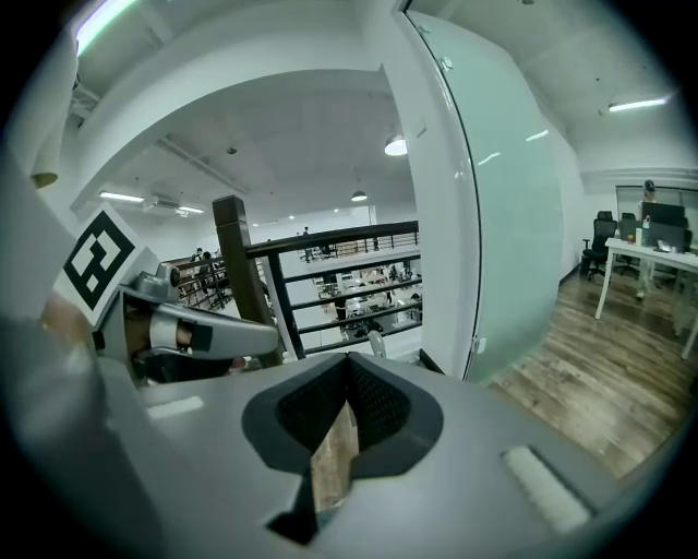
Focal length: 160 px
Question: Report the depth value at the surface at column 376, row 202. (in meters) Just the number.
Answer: 5.54

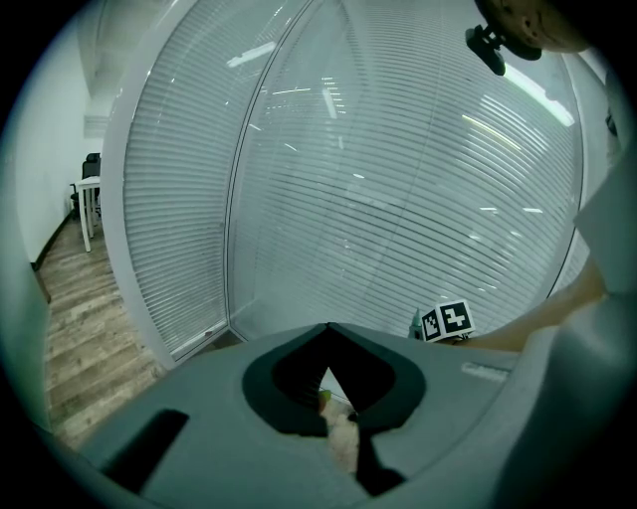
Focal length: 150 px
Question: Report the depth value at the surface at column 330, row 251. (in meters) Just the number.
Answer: 0.47

